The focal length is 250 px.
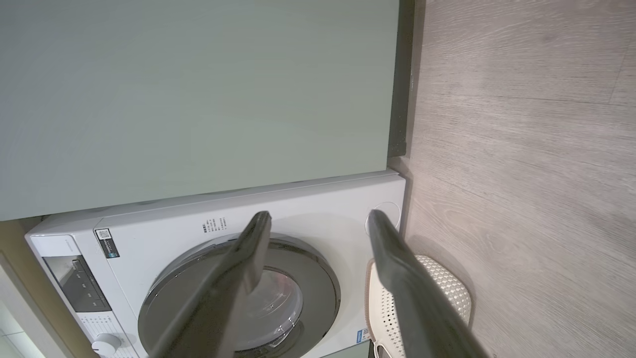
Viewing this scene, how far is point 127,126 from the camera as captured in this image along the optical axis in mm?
434

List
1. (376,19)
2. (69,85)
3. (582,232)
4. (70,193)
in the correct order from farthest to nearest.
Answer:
1. (376,19)
2. (70,193)
3. (69,85)
4. (582,232)

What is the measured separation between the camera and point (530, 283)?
426mm

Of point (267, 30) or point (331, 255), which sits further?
point (331, 255)

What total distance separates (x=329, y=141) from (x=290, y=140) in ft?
0.303

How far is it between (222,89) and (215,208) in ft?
0.800

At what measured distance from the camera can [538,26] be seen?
352 millimetres

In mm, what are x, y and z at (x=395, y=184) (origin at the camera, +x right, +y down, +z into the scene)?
(209, -41, 671)

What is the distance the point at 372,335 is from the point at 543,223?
0.557 metres

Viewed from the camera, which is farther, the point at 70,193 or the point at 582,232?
the point at 70,193

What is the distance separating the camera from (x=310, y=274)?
0.638 meters

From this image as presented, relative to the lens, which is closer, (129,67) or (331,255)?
(129,67)

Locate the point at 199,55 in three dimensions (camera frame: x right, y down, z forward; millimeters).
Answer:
(-216, -260, 434)

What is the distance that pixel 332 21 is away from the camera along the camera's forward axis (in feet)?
1.584

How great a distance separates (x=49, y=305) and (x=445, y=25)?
3.454 ft

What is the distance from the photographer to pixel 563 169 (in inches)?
14.02

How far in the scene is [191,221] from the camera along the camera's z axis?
1.706 ft

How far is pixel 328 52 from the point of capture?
0.502 metres

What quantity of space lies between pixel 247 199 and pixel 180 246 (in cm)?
17.8

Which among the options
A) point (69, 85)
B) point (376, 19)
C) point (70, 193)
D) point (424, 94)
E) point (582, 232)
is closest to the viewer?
point (582, 232)

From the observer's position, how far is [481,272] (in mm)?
524

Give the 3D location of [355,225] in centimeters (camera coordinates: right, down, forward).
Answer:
(10.0, 7.3, 67.3)

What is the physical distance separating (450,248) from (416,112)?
36.1cm
